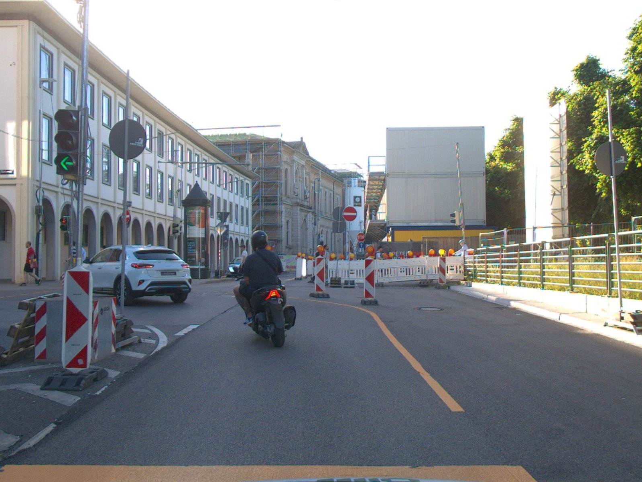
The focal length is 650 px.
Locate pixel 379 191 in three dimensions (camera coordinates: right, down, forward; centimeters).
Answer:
(406, -326, 4469)

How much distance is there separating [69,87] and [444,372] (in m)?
31.0

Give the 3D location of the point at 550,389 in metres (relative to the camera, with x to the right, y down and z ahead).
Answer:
(2.49, 1.53, 7.01)

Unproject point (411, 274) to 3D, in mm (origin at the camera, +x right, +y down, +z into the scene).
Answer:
(3933, 1360, 27987)

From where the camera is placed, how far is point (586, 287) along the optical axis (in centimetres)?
1519

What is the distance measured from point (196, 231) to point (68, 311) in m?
30.9

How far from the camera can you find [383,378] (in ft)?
24.4

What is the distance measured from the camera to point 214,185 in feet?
213

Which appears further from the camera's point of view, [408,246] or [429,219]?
[429,219]

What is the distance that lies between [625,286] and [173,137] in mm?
44040

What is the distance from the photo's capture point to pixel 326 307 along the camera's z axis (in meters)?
16.4

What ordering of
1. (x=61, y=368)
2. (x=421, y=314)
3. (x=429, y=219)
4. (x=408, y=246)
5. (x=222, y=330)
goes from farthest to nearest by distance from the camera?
(x=429, y=219)
(x=408, y=246)
(x=421, y=314)
(x=222, y=330)
(x=61, y=368)

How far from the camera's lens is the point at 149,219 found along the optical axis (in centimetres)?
4585

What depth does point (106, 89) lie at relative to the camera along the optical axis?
38.1 metres

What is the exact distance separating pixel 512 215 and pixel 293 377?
39.9m

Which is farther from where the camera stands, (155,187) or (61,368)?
(155,187)

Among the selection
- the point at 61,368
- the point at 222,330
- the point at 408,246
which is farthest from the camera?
the point at 408,246

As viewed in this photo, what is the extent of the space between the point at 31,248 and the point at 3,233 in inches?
283

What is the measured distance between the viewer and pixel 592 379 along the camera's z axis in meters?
7.42

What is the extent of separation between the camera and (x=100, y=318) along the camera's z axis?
7.57 metres

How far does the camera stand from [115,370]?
782 cm

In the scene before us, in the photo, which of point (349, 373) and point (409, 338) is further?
point (409, 338)

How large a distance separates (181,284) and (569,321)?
370 inches
